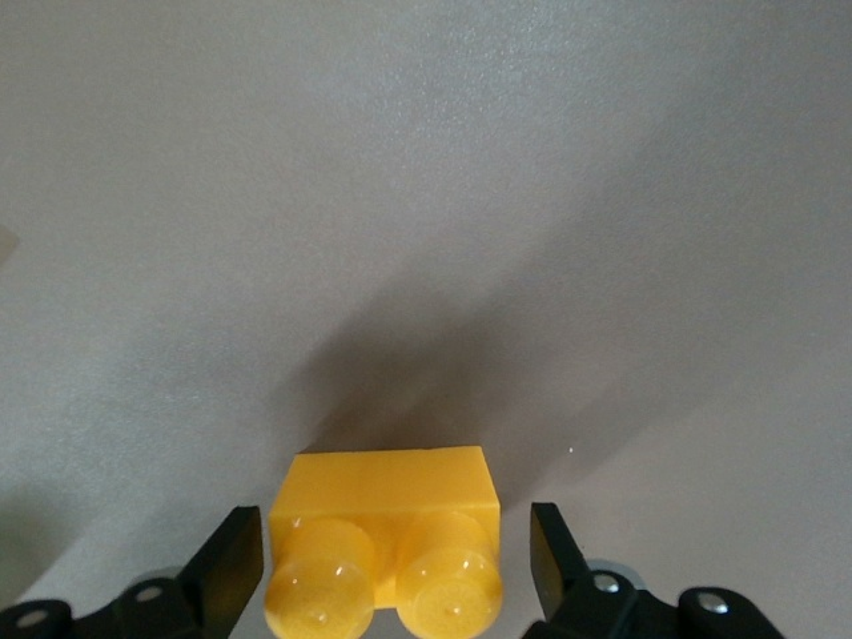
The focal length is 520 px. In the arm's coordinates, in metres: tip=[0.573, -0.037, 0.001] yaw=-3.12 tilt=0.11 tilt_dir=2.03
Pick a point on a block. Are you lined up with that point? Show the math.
Block: pixel (385, 525)
Going straight down, the gripper lands at: (397, 520)
Error right in the picture: about -0.003 m
Error up in the picture: about 0.013 m
Picture right, in the arm's axes = (cos(yaw), sin(yaw)) = (cos(-3.12), sin(-3.12)) = (-1.000, -0.022)
Picture up, in the arm's axes = (-sin(yaw), cos(yaw)) = (0.022, -1.000)
Move = error right * picture right + error up * picture up = -0.003 * (-1.000, -0.022) + 0.013 * (0.022, -1.000) = (0.003, -0.013) m
Target = tip + move = (0.573, -0.037) + (0.003, -0.013) = (0.576, -0.050) m
Length of the move = sqrt(0.003^2 + (-0.013)^2) = 0.013 m
Lined up (within 0.02 m)? 0.013 < 0.02, so yes
